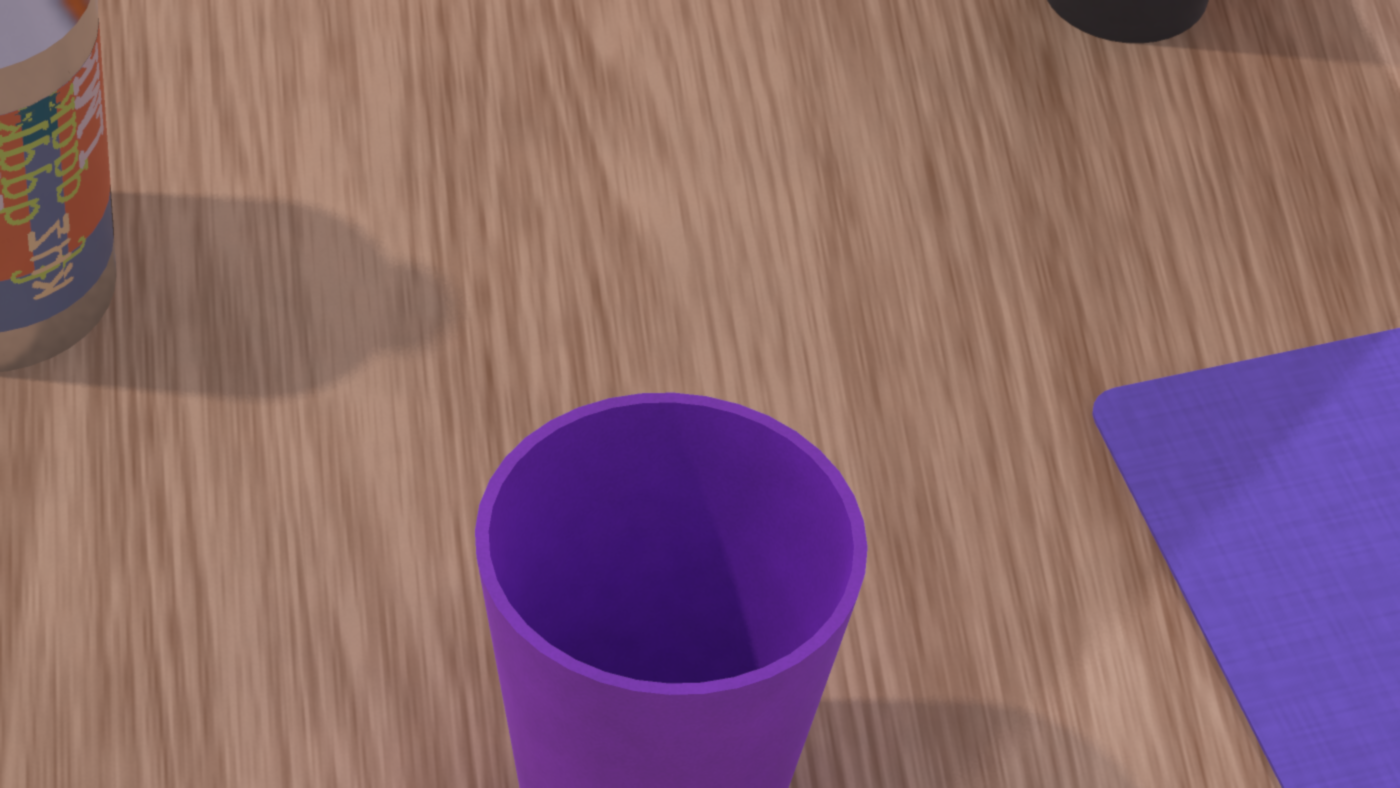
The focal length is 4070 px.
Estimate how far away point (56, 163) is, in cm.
100.1
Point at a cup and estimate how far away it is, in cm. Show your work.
Position in the image: (665, 593)
Opposite edges: (483, 590), (859, 590)
Size in the image = 859 - 483 = 376 px
Real size ≈ 8.2 cm
Depth = focal length · real size / size in the image = 4070 · 8.2 / 376 = 88.8 cm
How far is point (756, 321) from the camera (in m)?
1.07
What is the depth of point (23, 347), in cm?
103.9
